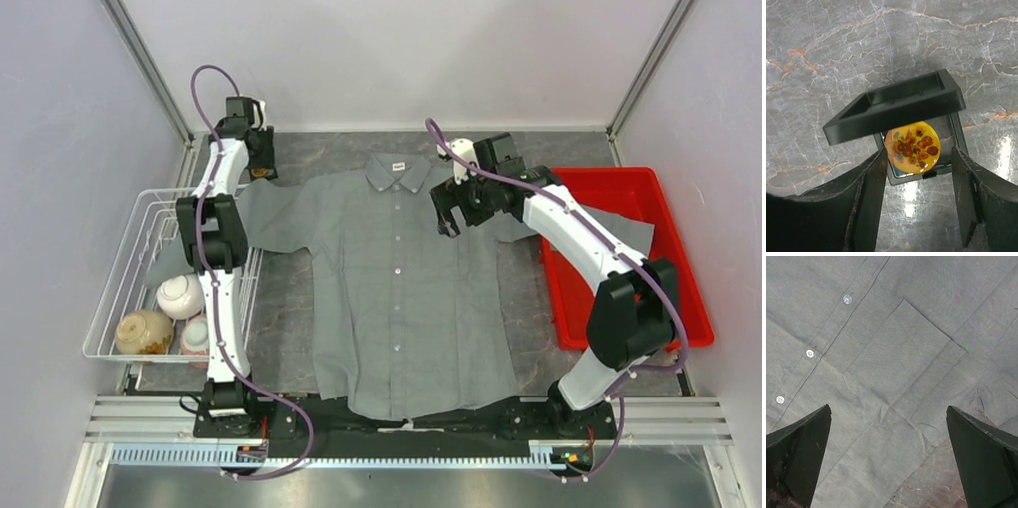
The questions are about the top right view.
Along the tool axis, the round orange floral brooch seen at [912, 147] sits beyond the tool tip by 7 millimetres.
